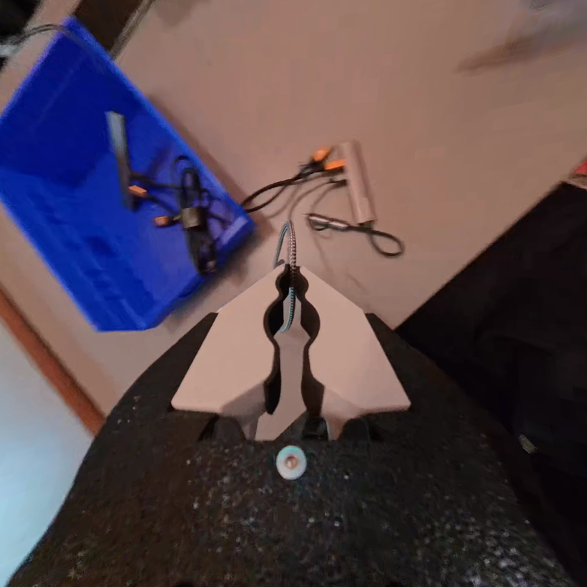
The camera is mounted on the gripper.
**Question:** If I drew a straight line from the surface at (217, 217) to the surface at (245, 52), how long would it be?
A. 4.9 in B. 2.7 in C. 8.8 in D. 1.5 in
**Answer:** C

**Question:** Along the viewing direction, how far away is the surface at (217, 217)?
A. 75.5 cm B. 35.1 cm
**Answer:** B

